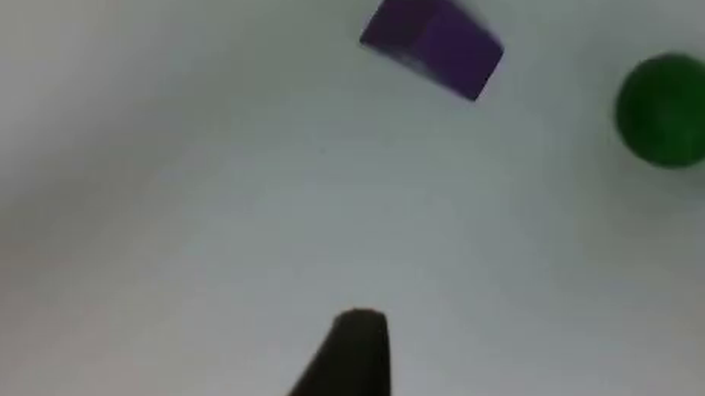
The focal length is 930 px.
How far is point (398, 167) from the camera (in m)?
0.384
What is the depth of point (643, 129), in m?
0.355
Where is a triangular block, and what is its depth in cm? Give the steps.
Pixel: (430, 43)
Edge pixels: (380, 6), (496, 68)
Size in the image = sqrt((496 - 380)^2 + (68 - 6)^2) = 132 px
Physical size ≈ 5.7 cm
Distance = focal length * physical size / size in the image = 930 * 5.7 / 132 = 40.2 cm
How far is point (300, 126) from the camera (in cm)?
39.1
